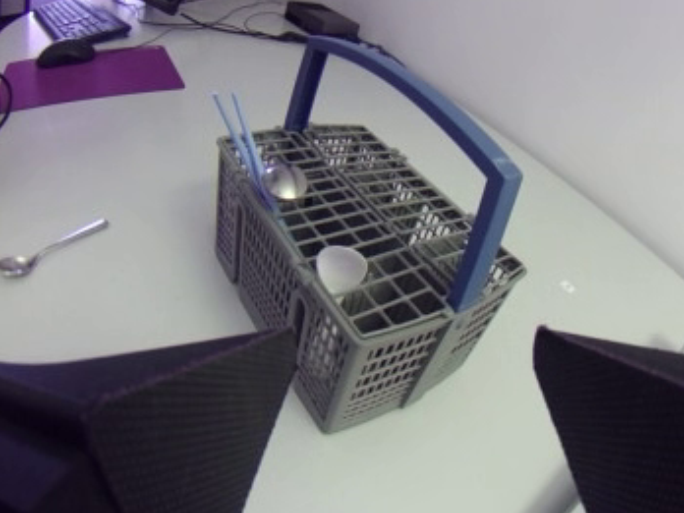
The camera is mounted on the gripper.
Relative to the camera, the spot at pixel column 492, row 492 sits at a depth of 283 millimetres.
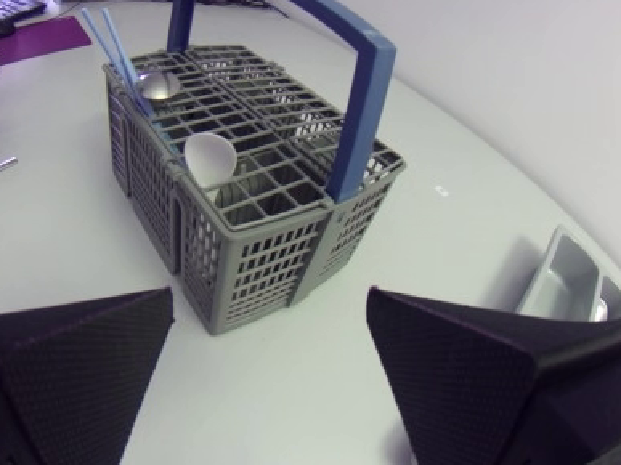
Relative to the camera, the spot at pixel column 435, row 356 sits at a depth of 74 millimetres.
